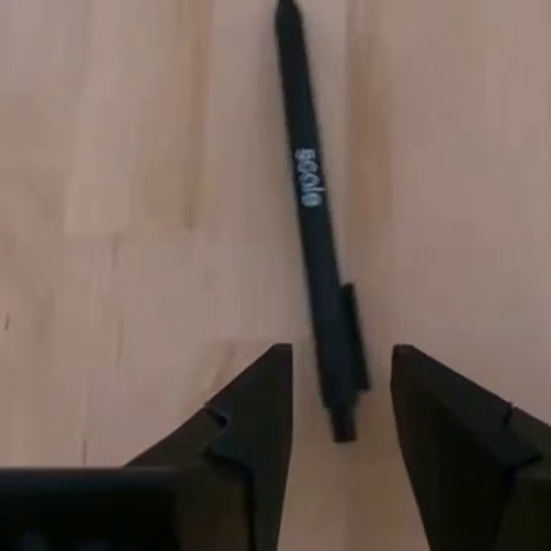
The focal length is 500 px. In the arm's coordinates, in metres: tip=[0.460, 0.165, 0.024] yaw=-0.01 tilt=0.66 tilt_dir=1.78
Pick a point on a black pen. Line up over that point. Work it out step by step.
Black pen: at (314, 207)
Going straight down, the gripper lands at: (352, 372)
Gap right in the image: about -0.010 m
Gap up in the image: about 0.046 m
Image right, in the arm's axes = (cos(yaw), sin(yaw)) = (cos(-0.01), sin(-0.01)) = (1.000, -0.010)
Image up, in the arm's axes = (-sin(yaw), cos(yaw)) = (0.010, 1.000)
Move = gap right * image right + gap up * image up = -0.010 * (1.000, -0.010) + 0.046 * (0.010, 1.000) = (-0.010, 0.046) m
Goal = tip + move = (0.460, 0.165) + (-0.010, 0.046) = (0.450, 0.211) m
Distance to move = sqrt((-0.010)^2 + 0.046^2) = 0.047 m
Lined up before moving (within 0.02 m)? 0.047 >= 0.02, so no
